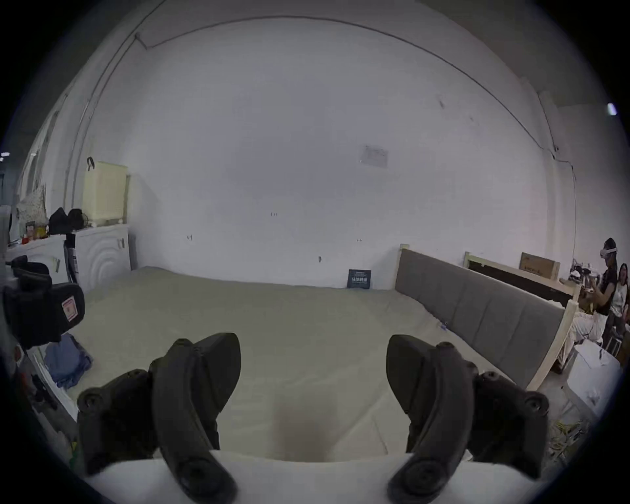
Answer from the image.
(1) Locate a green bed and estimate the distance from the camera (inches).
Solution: (271,324), 29.0 inches
